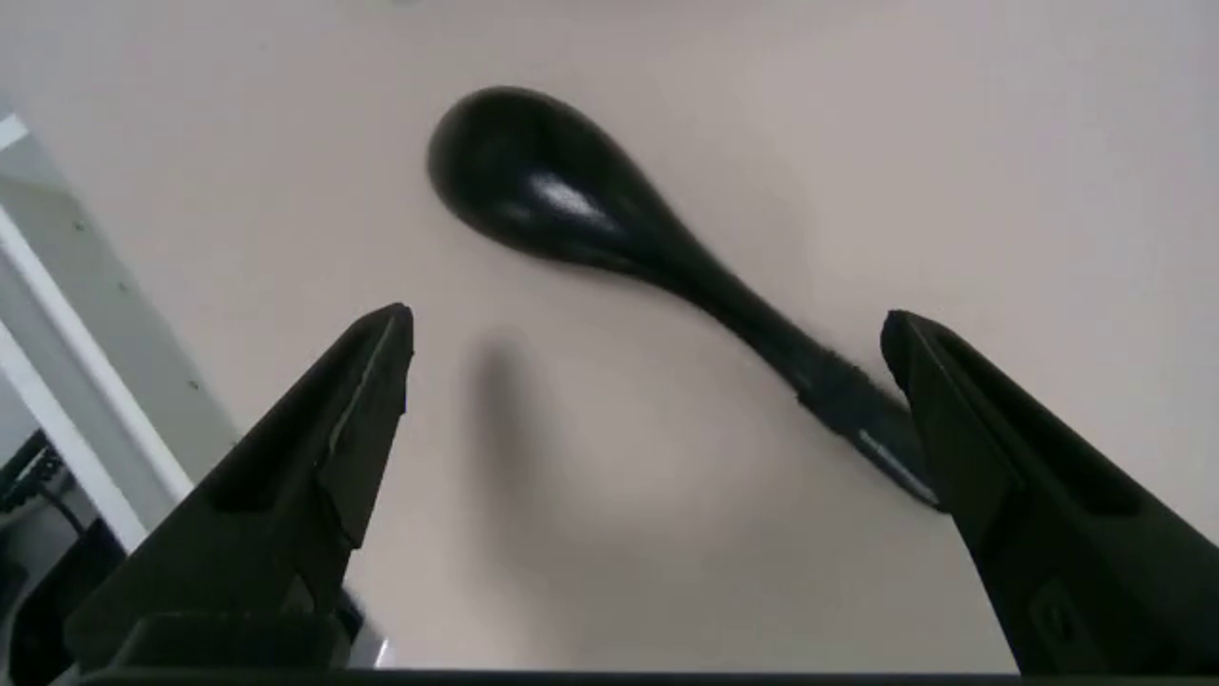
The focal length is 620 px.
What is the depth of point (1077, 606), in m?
0.073
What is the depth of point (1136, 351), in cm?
18.5
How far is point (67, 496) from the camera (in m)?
0.699
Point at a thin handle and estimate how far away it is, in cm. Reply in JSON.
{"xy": [764, 342], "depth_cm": 16.4}
